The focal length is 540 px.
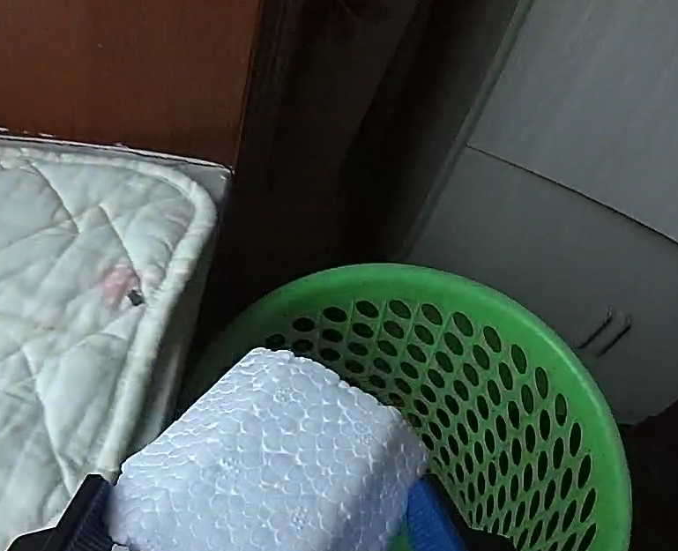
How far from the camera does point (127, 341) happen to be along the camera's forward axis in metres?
0.215

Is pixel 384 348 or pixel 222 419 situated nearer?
pixel 222 419

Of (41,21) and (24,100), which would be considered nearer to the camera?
(41,21)

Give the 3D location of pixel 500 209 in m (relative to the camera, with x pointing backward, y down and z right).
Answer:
(-0.613, -0.079, 0.189)

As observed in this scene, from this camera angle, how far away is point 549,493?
344 mm

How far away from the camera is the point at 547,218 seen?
61.8cm

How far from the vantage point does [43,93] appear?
27.3 centimetres

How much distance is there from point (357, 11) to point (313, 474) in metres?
0.528

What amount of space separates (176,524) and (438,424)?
37.0 cm

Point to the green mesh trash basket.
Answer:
(543, 382)

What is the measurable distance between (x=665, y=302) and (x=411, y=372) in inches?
21.06

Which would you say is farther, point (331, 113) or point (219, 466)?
point (331, 113)

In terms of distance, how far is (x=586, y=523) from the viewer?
0.287 meters

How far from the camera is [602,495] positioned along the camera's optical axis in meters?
0.286

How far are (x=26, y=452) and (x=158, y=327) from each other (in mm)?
77

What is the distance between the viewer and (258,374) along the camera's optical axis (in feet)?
0.449

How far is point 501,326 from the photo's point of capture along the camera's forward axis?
363 mm

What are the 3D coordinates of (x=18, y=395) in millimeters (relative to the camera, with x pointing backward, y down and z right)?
(-187, 46, -128)

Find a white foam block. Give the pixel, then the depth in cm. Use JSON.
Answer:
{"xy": [270, 510], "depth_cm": 10.5}
